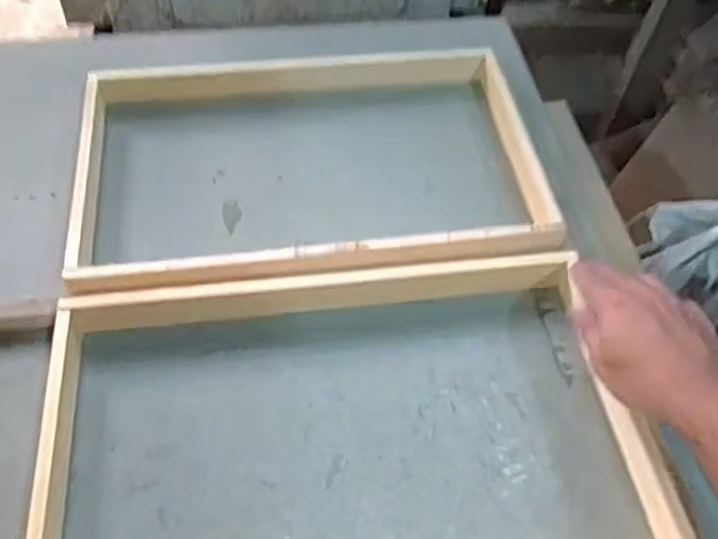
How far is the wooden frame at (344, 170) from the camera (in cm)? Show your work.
Opposite edges: (68, 212), (544, 167)
Actual size: about 42.1 cm
Apparent size = sqrt((544 - 68)^2 + (212 - 167)^2) = 478 px
Focal length: about 720 px
Distance = focal length * actual size / apparent size = 720 * 42.1 / 478 = 63.4 cm
